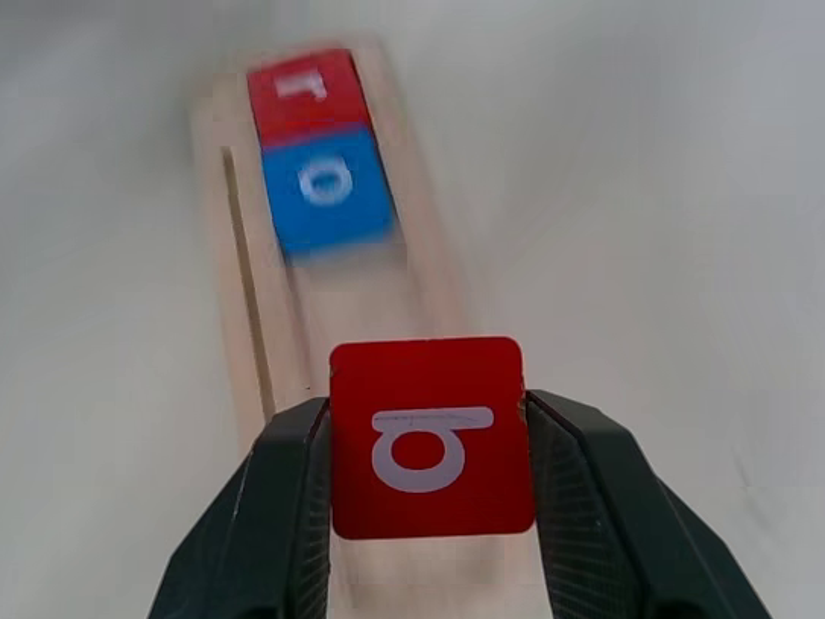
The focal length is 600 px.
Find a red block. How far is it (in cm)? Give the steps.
Pixel: (429, 419)
Edge pixels: (426, 341), (434, 536)
Apparent span = √((434 − 426)² + (536 − 341)²) = 195 px
Physical span ≈ 3.2 cm
Distance from the camera = focal length × physical span ÷ apparent span = 600 × 3.2 ÷ 195 = 9.8 cm
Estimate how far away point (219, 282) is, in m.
0.17
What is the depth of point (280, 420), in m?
0.09
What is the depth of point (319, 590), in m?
0.07
